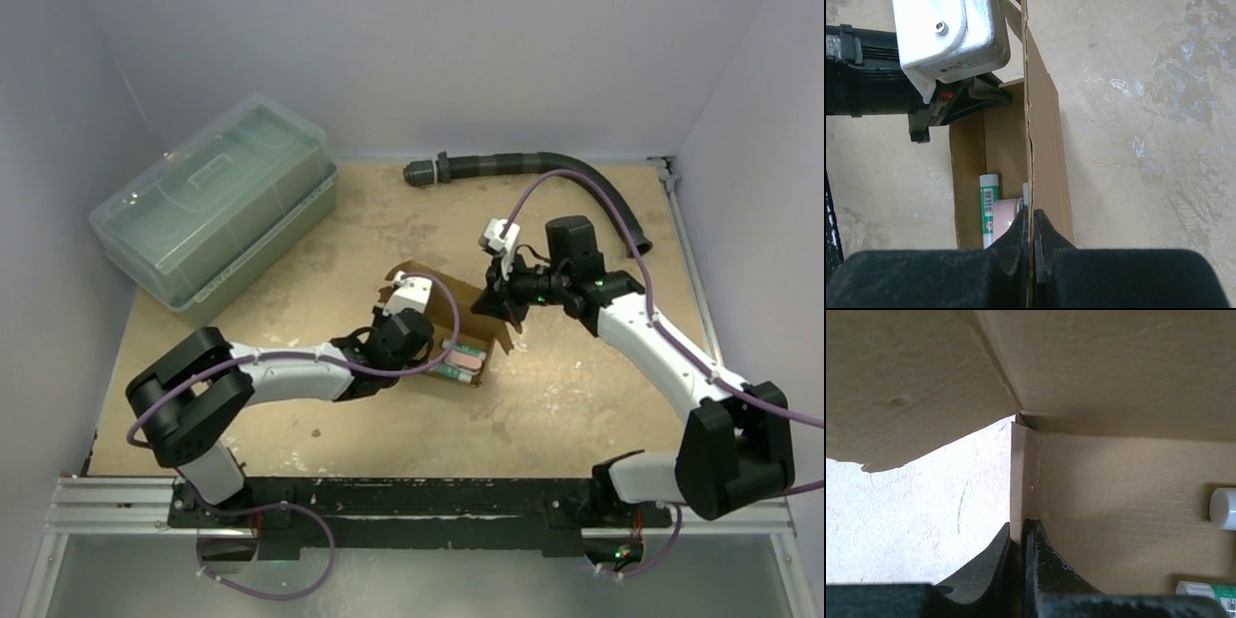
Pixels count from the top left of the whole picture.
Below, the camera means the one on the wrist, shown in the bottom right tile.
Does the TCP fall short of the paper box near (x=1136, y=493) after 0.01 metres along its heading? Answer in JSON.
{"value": true}
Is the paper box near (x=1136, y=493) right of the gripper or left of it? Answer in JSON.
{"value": "right"}
